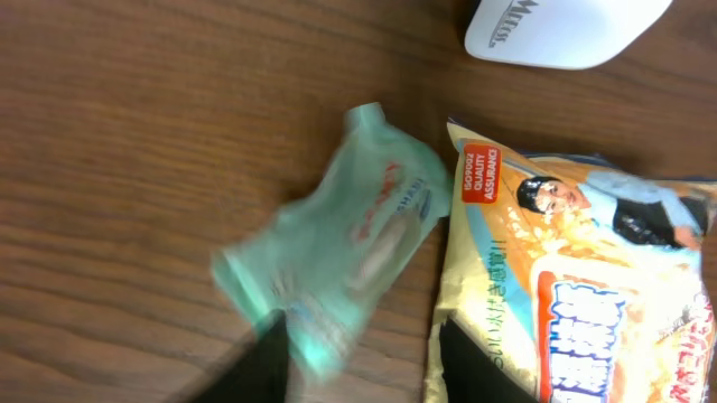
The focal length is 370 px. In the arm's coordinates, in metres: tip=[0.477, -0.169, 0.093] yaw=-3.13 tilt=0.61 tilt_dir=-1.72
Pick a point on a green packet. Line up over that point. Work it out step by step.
Green packet: at (317, 269)
Spot straight below the gripper: (337, 292)
Offset right in the picture ~ -0.011 m
Offset up in the picture ~ 0.014 m
Picture right, in the arm's axes = (cos(yaw), sin(yaw)) = (cos(-3.13), sin(-3.13)) = (-1.000, -0.012)
Picture up, in the arm's axes = (-sin(yaw), cos(yaw)) = (0.012, -1.000)
Move = offset right * picture right + offset up * picture up = -0.011 * (-1.000, -0.012) + 0.014 * (0.012, -1.000) = (0.011, -0.014) m
Target = tip + move = (0.477, -0.169) + (0.011, -0.014) = (0.488, -0.183) m
Length of the move = sqrt(0.011**2 + (-0.014)**2) = 0.018 m
Already lined up (within 0.02 m)? 0.018 < 0.02, so yes
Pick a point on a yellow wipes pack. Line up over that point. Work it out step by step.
Yellow wipes pack: at (574, 300)
Spot straight below the gripper: (337, 292)
Offset right in the picture ~ 0.100 m
Offset up in the picture ~ 0.001 m
Picture right, in the arm's axes = (cos(yaw), sin(yaw)) = (cos(-3.13), sin(-3.13)) = (-1.000, -0.012)
Picture up, in the arm's axes = (-sin(yaw), cos(yaw)) = (0.012, -1.000)
Move = offset right * picture right + offset up * picture up = 0.100 * (-1.000, -0.012) + 0.001 * (0.012, -1.000) = (-0.100, -0.002) m
Target = tip + move = (0.477, -0.169) + (-0.100, -0.002) = (0.377, -0.171) m
Length of the move = sqrt((-0.100)**2 + (-0.002)**2) = 0.100 m
Already lined up (within 0.02 m)? 0.100 >= 0.02, so no
